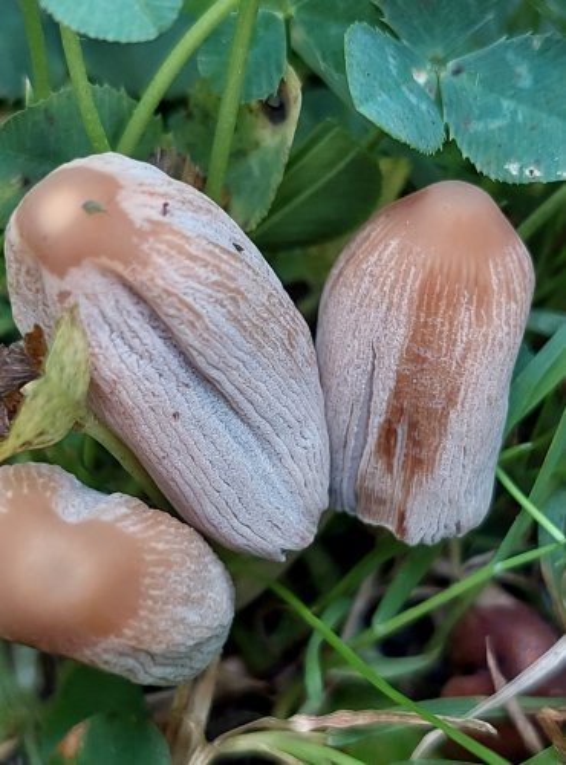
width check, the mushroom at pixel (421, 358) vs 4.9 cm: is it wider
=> no
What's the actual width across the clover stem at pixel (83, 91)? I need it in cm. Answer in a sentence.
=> That'd be about 0.2 cm.
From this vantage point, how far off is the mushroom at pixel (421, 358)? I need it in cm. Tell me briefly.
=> Depth: 19.5 cm.
